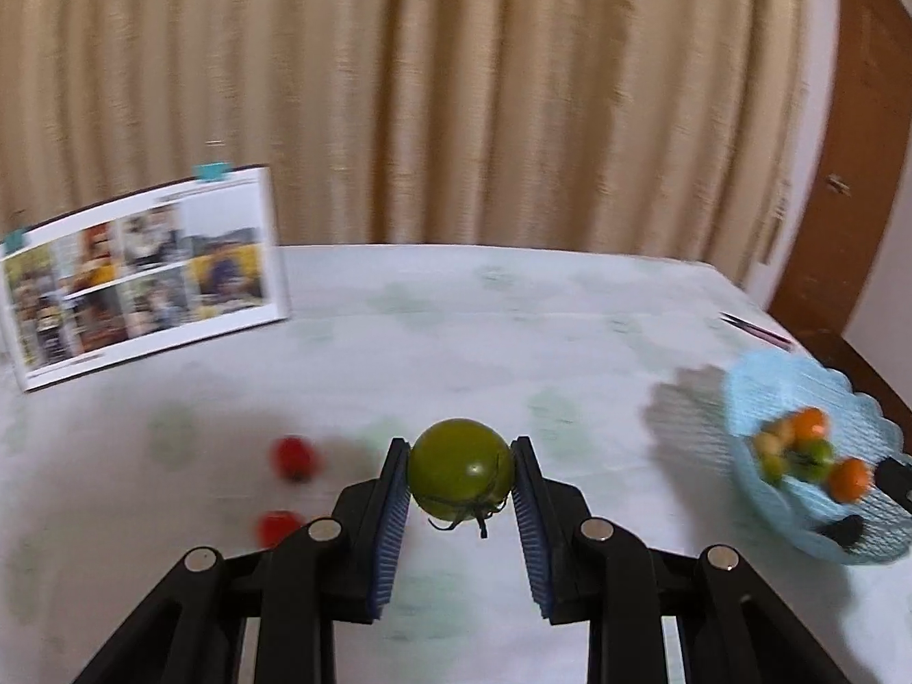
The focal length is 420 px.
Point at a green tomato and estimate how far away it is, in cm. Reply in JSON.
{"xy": [459, 463], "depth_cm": 10.3}
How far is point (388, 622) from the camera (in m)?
0.169
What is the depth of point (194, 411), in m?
0.263
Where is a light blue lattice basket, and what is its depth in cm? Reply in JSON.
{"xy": [774, 383], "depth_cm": 29.2}
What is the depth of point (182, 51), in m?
0.508
